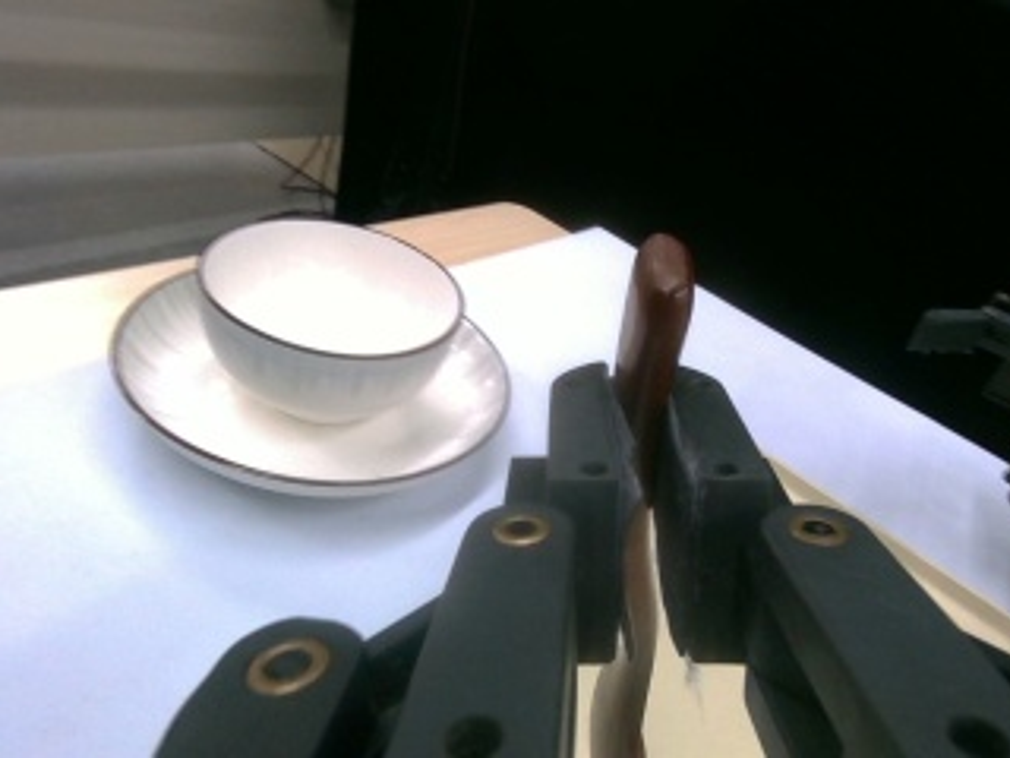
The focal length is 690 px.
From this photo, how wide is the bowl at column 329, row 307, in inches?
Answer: 4.3 in
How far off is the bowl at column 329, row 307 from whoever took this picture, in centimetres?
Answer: 35.4 cm
